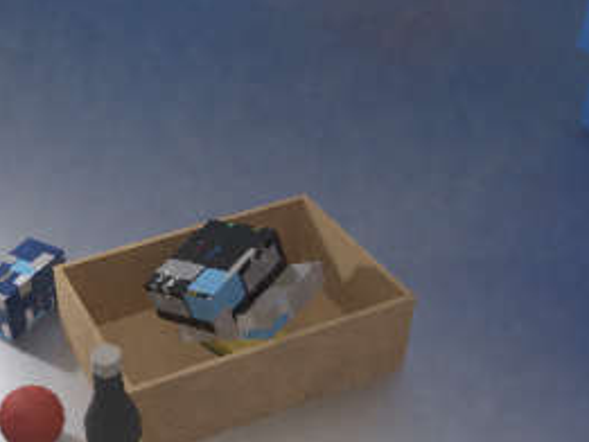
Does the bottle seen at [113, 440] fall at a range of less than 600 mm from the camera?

No.

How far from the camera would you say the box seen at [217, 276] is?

Its depth is about 1069 mm.

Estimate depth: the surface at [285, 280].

Looks like 1241 mm.

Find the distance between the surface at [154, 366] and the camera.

Close to 1148 mm.

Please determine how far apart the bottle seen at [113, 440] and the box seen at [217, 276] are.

Just about 273 mm.

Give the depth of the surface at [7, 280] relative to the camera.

Close to 1162 mm.

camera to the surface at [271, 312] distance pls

It's about 1082 mm away.

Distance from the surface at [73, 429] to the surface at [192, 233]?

Close to 319 mm.

